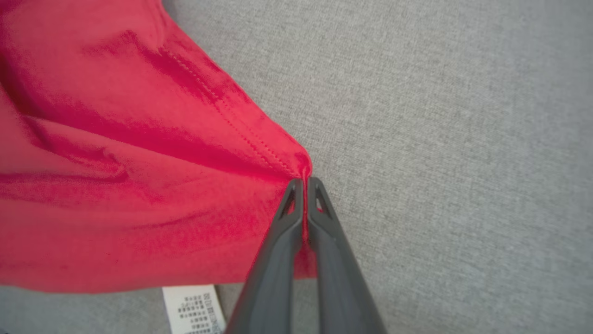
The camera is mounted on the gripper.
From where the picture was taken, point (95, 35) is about 131 mm away.
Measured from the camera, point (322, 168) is 115 mm away.
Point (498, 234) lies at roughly 106 mm from the camera.
